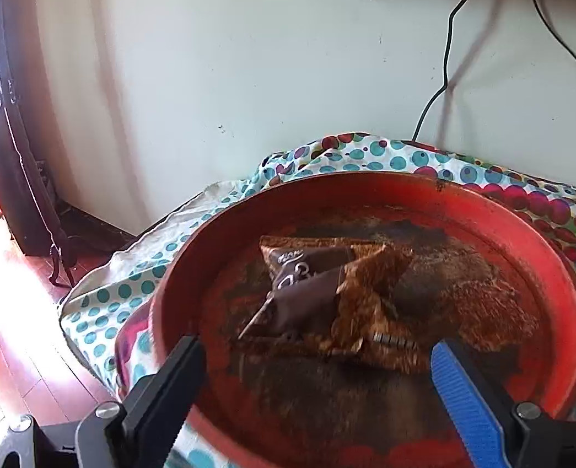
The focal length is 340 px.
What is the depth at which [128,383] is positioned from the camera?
234 mm

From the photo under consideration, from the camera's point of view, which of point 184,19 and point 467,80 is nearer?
point 467,80

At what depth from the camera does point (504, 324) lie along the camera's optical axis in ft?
0.71

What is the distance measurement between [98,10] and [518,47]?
113.7cm

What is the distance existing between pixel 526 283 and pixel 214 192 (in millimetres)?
683

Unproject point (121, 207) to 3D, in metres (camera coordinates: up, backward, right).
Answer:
(0.116, -1.322, -0.712)

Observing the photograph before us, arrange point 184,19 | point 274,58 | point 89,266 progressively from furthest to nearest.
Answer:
point 89,266
point 184,19
point 274,58

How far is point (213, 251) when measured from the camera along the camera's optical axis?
30.9 centimetres

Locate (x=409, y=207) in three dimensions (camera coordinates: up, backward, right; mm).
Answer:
(31, -364, 137)

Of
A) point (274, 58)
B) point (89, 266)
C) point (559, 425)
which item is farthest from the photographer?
point (89, 266)

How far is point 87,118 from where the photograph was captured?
3.737 feet

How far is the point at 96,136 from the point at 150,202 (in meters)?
0.40

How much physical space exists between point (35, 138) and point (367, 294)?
8.087 feet

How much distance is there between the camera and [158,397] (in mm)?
78

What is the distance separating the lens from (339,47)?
50.4 centimetres

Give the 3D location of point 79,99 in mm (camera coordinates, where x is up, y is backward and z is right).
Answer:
(551, -1119, -865)

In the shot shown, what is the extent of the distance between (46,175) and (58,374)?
1420 mm

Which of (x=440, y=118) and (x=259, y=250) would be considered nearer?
(x=259, y=250)

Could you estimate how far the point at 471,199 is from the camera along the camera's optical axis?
31.2 centimetres

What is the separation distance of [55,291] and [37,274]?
28.9 centimetres

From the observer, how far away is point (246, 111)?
2.262 feet

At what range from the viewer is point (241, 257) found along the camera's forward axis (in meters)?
0.32
